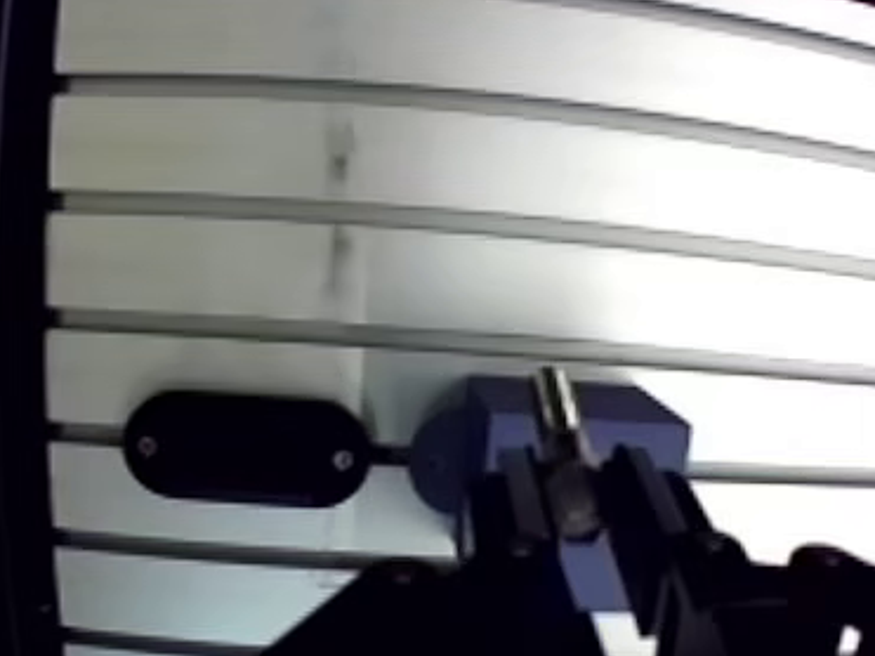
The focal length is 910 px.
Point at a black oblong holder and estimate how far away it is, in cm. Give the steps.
Position in the image: (220, 447)
Edges: (123, 440), (370, 457)
Apparent size = √((370 - 123)² + (457 - 440)²) = 248 px
Actual size ≈ 10.4 cm
Depth = focal length × actual size / apparent size = 910 × 10.4 / 248 = 38.2 cm
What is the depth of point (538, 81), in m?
0.353
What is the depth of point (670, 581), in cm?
13.5
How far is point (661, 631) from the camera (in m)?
0.142
